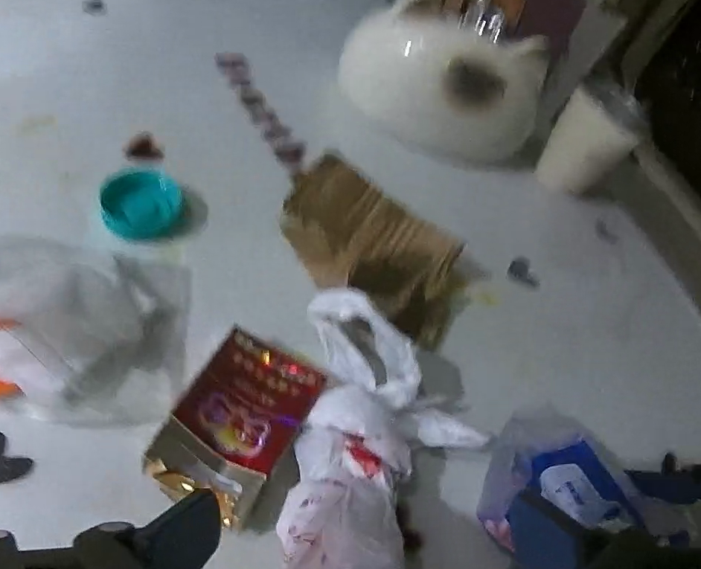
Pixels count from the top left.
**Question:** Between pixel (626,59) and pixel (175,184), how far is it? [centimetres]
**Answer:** Roughly 248 cm in a straight line.

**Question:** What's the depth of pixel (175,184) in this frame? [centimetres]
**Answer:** Maybe 31 cm.

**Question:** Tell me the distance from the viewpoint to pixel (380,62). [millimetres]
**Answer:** Roughly 406 mm.

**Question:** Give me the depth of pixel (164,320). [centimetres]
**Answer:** 28 cm or so.

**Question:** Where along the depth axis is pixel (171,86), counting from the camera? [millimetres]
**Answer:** Pixel (171,86) sits about 396 mm away.

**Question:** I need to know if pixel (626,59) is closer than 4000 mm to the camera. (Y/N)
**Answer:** Y

